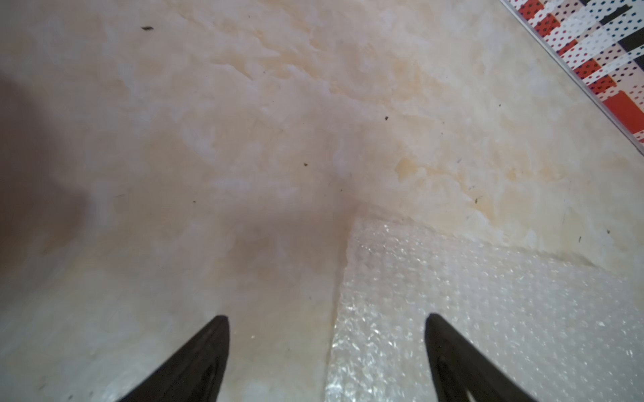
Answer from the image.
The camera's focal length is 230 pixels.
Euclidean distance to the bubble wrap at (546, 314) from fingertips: 0.21 m
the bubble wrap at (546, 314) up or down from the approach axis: down
